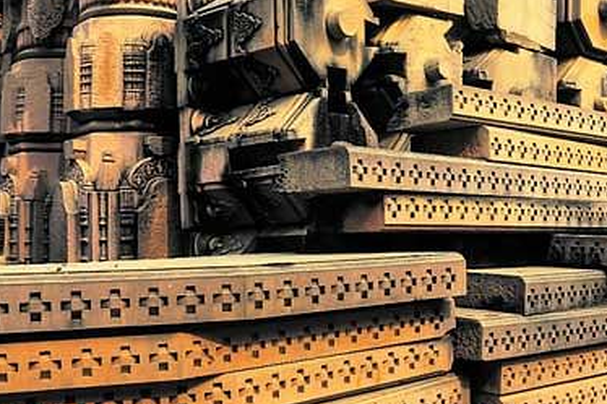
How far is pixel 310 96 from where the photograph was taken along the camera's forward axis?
16.4ft

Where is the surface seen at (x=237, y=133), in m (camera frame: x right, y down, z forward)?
(-0.40, -0.42, 5.23)

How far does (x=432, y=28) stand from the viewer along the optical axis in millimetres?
5262

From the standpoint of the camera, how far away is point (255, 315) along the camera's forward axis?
3.14m

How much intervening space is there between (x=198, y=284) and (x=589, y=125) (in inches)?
138

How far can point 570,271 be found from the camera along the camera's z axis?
15.4 ft

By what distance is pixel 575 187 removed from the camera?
521 centimetres

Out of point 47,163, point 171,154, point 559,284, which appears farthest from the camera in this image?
point 47,163

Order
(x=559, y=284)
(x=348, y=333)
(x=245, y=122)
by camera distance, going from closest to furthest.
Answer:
(x=348, y=333) → (x=559, y=284) → (x=245, y=122)

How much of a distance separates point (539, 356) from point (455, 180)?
105 cm

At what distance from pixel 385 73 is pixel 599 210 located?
1.69 m

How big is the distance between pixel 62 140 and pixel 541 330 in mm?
5362

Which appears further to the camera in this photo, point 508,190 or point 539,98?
point 539,98

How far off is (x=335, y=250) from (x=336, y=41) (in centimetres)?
125

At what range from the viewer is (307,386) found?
3414 millimetres

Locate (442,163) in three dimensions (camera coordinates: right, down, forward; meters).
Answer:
(0.73, -0.21, 4.32)

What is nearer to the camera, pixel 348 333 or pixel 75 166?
pixel 348 333

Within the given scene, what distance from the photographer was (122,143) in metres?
6.70

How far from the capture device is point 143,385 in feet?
10.0

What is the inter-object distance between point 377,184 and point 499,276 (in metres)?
0.93

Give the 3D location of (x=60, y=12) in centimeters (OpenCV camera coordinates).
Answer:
(-224, -177, 800)

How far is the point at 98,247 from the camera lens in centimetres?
647
